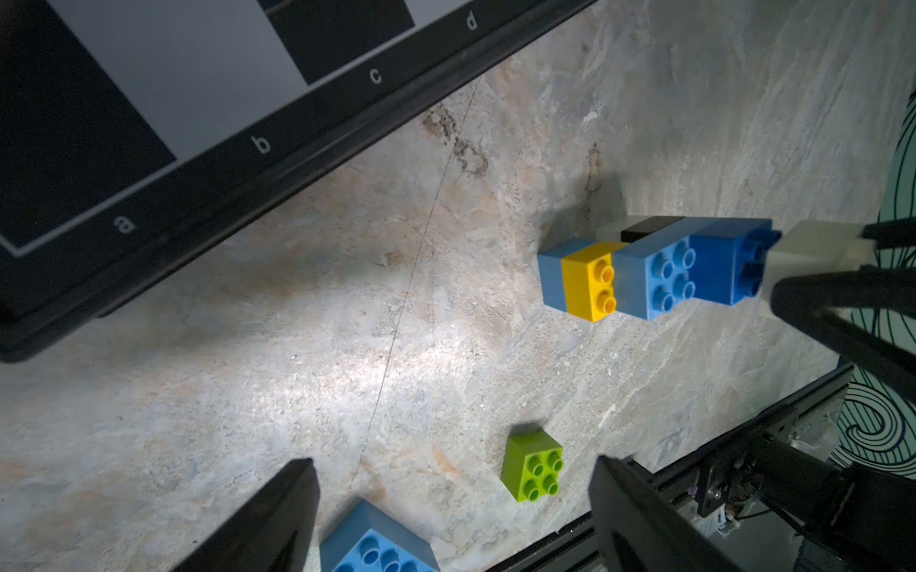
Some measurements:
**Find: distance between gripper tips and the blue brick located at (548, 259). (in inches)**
5 inches

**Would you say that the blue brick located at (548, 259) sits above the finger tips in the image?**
yes

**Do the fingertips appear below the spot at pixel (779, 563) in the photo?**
no

